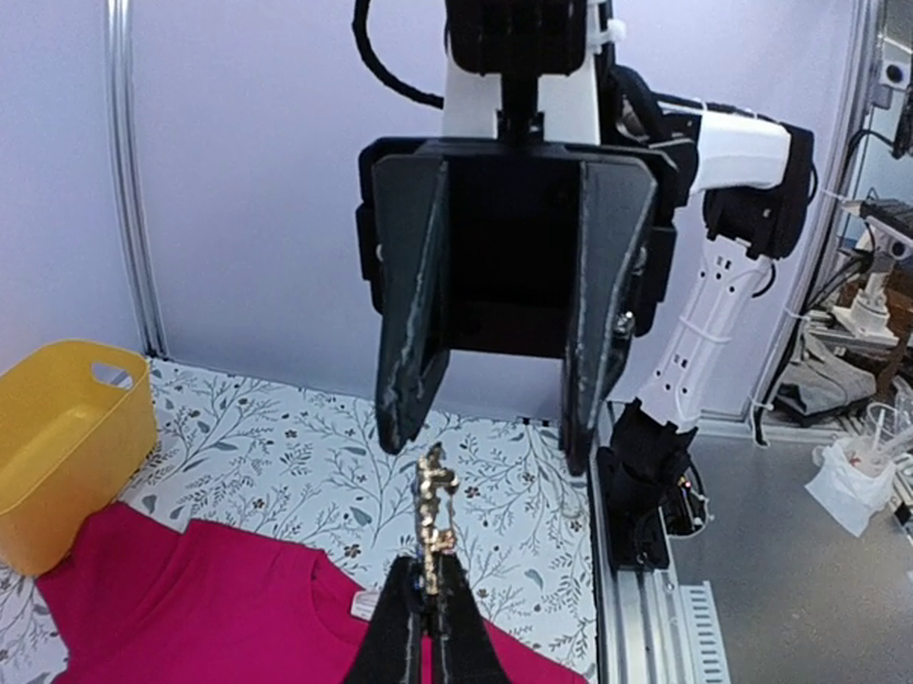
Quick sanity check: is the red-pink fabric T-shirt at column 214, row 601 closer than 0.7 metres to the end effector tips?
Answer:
Yes.
